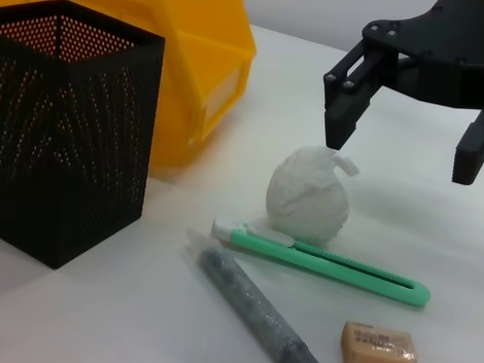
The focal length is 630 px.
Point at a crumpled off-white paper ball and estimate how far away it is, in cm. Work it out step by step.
Position in the image: (307, 196)
Endpoints: (272, 177), (348, 208)
Span in the image = √((348 - 272)² + (208 - 177)²) = 82 px
Real span ≈ 4.8 cm
Distance = focal length × real span / span in the image = 630 × 4.8 / 82 = 36.9 cm
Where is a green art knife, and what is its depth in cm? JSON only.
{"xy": [324, 258], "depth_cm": 36.3}
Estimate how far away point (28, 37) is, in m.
0.332
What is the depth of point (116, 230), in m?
0.354
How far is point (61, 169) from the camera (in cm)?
29.0
